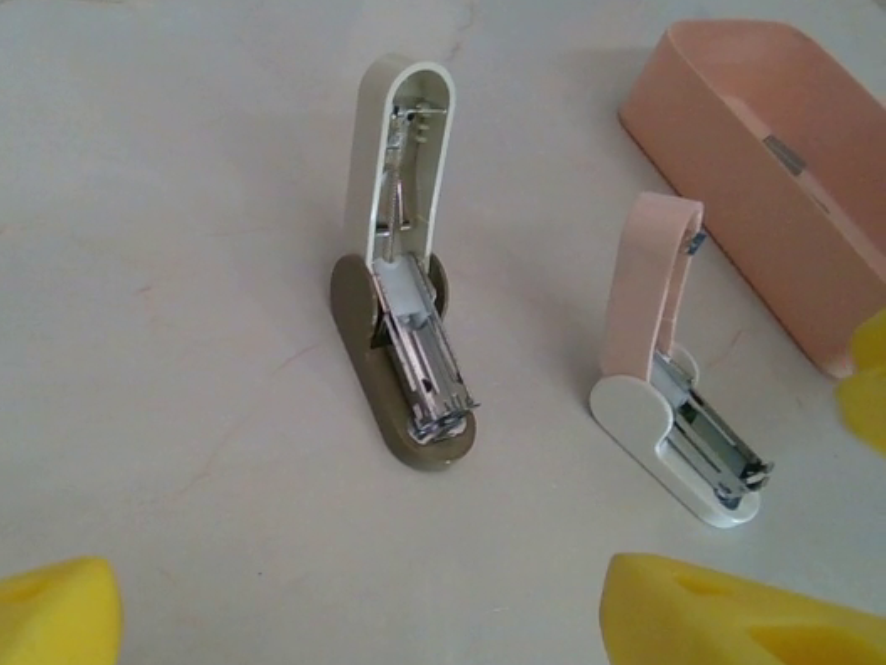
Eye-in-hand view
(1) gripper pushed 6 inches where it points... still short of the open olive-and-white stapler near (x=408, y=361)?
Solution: Nope
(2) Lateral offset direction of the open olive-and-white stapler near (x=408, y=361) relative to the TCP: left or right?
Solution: Right
